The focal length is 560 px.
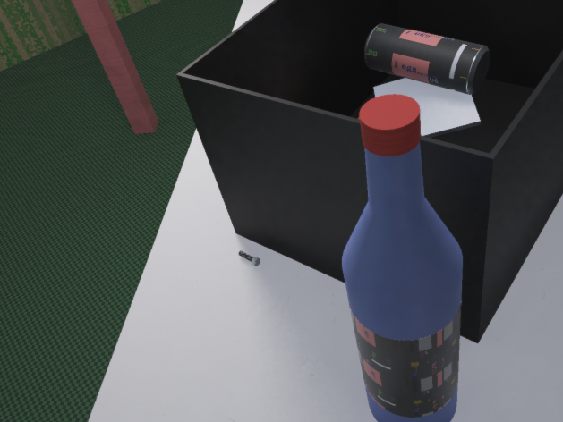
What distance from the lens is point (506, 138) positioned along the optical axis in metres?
0.37

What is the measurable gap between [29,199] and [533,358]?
5.803 ft

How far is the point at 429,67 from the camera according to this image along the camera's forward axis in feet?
2.02

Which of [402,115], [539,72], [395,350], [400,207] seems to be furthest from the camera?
[539,72]

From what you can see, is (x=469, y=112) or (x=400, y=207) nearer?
(x=400, y=207)

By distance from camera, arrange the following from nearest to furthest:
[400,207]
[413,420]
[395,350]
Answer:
1. [400,207]
2. [395,350]
3. [413,420]

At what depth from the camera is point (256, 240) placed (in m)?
0.65

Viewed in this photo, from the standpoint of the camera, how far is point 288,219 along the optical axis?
0.57m

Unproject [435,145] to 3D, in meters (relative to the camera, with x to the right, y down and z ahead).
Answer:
(0.105, -0.045, 0.381)

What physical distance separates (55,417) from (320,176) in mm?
1082

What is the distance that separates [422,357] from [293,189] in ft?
0.70

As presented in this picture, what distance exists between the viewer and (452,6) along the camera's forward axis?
2.449ft

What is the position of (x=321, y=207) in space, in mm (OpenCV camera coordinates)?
(37, -3, 520)

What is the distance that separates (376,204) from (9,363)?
4.523ft

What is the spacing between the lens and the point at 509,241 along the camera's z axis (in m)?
0.48

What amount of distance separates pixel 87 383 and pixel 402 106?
1.25m

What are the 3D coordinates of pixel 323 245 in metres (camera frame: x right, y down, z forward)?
(0.042, 0.035, 0.563)

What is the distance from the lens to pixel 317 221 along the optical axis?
1.772ft

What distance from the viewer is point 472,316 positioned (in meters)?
0.49

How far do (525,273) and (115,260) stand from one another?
1.27 meters

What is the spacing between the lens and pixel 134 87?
1892 mm

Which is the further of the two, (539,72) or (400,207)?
(539,72)
